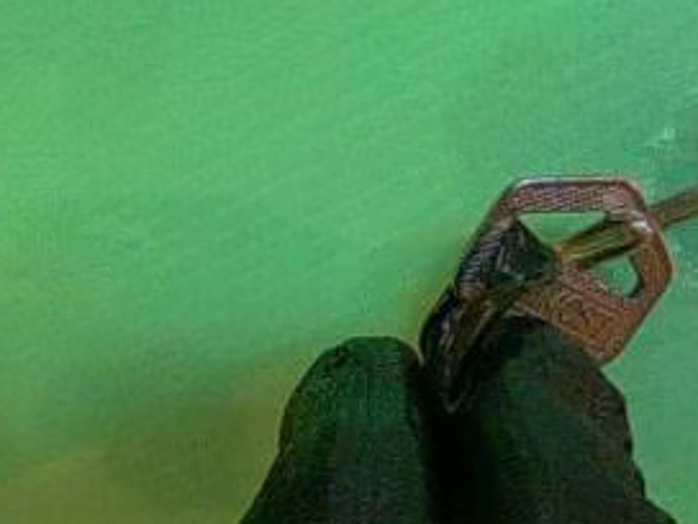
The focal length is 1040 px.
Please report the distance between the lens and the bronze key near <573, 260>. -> ~11.3 centimetres
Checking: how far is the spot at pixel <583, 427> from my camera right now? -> ~8.2 centimetres
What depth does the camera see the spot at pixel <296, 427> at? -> ~8.7 centimetres
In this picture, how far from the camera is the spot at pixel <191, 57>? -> ~13.0 centimetres
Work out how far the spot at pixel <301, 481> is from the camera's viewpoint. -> ~7.4 centimetres
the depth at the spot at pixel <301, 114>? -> ~12.5 centimetres
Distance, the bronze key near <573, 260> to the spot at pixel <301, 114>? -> ~3.7 centimetres
